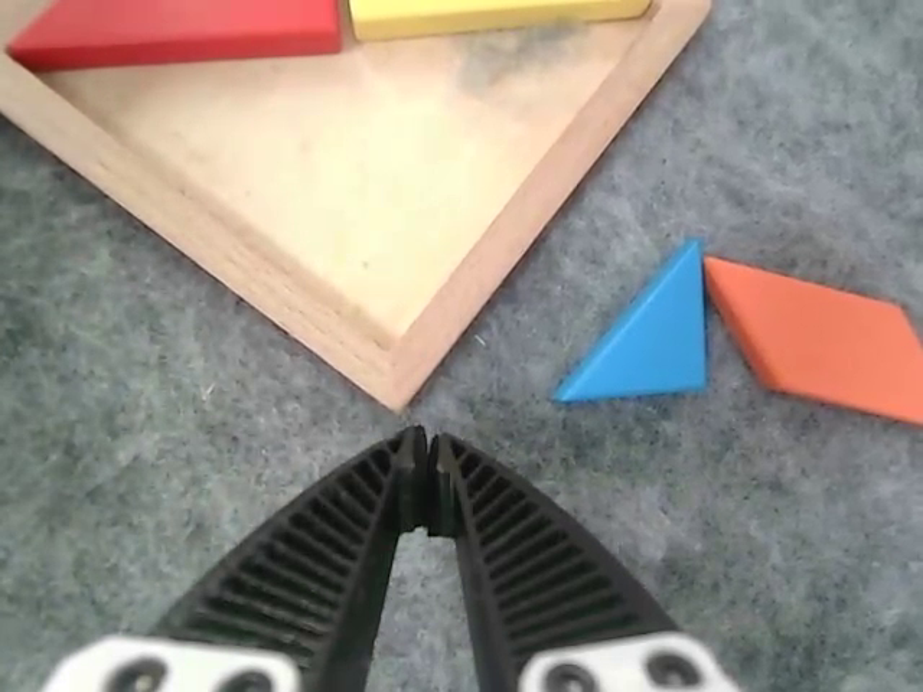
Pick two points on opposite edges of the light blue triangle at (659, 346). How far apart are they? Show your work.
True size ≈ 2.4 cm
Endpoints: (622, 314), (704, 384)
Size in pixels = √((704 - 622)² + (384 - 314)²) = 108 px
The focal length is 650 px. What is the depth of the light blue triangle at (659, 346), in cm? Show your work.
Distance = focal length · true size / size in pixels = 650 · 2.4 / 108 = 14.4 cm
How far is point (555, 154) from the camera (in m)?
0.150
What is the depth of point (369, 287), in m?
0.149
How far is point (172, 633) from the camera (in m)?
0.076
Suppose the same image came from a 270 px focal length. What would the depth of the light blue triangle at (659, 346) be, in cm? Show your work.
Distance = focal length · true size / size in pixels = 270 · 2.4 / 108 = 6.0 cm
